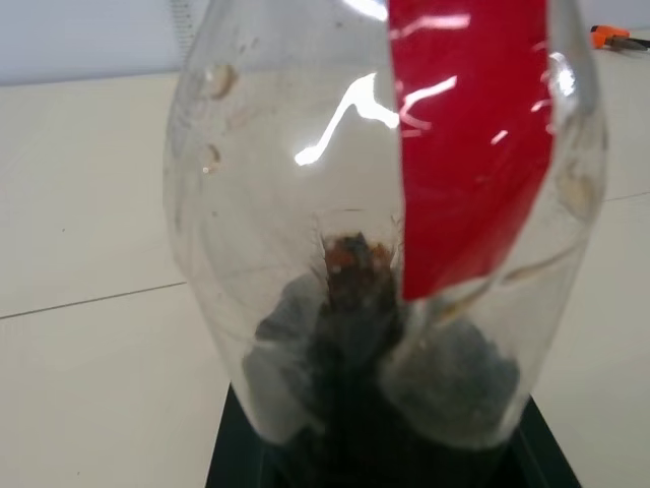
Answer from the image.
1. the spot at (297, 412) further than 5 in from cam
Nope.
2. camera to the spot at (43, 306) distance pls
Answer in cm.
18.4 cm.
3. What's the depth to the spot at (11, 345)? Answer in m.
0.166 m.
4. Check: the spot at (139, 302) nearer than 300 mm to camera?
Yep.
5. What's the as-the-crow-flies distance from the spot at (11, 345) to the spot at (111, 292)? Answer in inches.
1.7 in.
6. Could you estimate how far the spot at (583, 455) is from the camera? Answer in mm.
129 mm.
